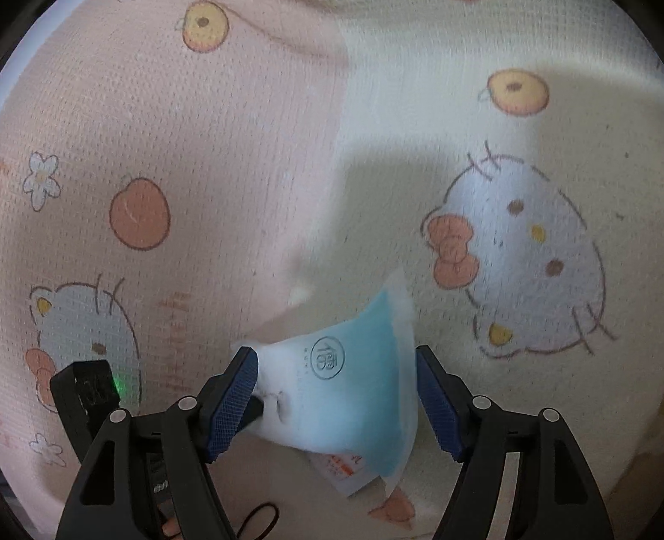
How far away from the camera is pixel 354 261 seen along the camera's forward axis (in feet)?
0.700

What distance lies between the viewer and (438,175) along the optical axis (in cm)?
17.9

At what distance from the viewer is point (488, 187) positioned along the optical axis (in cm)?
15.3

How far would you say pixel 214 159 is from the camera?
21.1 centimetres

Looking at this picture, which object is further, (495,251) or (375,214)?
(375,214)

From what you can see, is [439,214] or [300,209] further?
[300,209]

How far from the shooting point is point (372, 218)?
0.211 meters

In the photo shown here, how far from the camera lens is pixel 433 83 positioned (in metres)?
0.184

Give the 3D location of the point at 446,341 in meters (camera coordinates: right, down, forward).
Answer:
(0.073, 0.045, 0.152)

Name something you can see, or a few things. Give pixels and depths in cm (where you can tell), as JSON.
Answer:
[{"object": "pack", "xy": [353, 384]}, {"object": "cat-print blanket", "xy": [245, 161], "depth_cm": 22.3}]

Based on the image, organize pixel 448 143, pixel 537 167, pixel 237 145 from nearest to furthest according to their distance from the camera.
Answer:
pixel 537 167, pixel 448 143, pixel 237 145

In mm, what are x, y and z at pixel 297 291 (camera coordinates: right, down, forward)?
(-33, 20, 246)

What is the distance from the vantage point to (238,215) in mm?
237

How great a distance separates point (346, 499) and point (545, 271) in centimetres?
22.5

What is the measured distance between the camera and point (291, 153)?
235 mm

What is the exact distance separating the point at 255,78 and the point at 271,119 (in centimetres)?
5.0

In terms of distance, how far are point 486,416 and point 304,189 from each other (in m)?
0.238

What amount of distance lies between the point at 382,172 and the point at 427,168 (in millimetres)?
40
